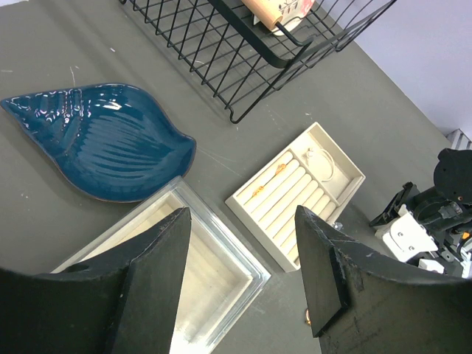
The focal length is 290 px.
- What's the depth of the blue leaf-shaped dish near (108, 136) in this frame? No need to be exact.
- 36 centimetres
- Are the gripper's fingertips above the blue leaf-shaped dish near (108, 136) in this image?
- no
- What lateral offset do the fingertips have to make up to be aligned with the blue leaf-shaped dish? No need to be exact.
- left 17 centimetres
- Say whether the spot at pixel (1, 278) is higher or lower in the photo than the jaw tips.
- lower
